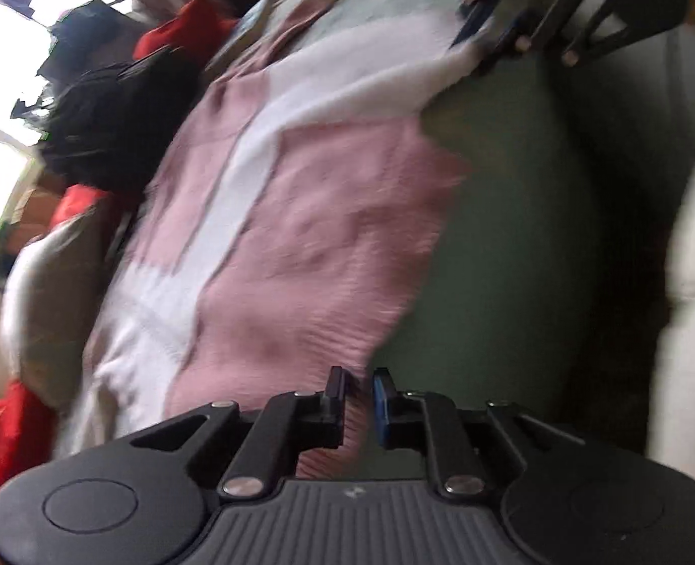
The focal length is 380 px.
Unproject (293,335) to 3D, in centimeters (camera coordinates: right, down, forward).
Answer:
(-2.9, 2.8, 19.8)

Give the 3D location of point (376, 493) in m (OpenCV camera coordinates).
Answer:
(0.005, 0.035, 0.056)

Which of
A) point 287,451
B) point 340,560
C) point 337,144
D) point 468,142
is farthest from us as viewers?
point 337,144

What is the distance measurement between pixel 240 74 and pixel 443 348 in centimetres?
46.3

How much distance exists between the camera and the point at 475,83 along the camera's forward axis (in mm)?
207

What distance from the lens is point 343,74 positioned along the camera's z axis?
28.1cm

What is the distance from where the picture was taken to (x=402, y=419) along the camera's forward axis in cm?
9.5

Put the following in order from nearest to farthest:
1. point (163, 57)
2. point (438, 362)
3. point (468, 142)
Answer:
point (438, 362) → point (468, 142) → point (163, 57)

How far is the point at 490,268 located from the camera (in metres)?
0.177

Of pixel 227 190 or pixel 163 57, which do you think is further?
pixel 163 57

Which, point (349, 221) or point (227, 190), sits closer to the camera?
point (349, 221)

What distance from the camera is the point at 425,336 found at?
16.9cm

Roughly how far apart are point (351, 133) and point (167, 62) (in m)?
0.663

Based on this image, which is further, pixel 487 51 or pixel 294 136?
pixel 294 136

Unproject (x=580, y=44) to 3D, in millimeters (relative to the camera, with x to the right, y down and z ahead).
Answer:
(113, -117, 129)

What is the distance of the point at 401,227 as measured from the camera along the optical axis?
19.0cm

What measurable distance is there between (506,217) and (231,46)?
773mm

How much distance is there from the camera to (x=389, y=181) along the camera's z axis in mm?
202

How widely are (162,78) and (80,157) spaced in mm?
234

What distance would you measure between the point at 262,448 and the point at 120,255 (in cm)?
68.6

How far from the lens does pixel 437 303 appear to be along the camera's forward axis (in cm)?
17.3

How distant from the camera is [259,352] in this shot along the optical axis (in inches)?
8.20

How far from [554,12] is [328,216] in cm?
17.0
